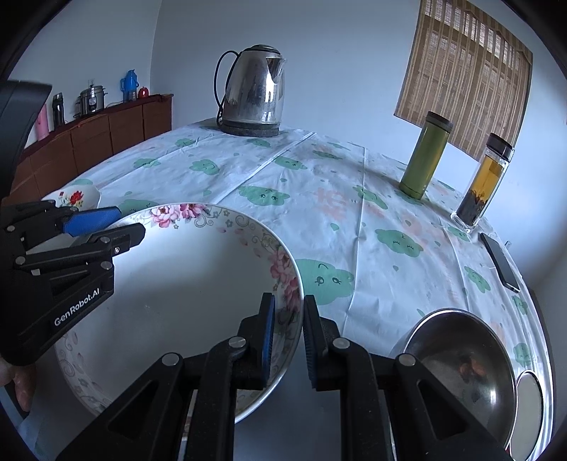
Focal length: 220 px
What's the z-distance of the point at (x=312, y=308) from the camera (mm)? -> Maybe 102 millimeters.
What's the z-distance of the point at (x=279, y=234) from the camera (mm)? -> Maybe 223 millimeters.
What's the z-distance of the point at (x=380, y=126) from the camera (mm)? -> Maybe 1383 millimeters.
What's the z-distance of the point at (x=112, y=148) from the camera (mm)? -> Maybe 1310 millimeters.
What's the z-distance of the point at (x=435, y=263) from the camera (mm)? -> Maybe 240 millimeters.
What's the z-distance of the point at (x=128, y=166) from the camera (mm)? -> Maybe 296 millimeters.
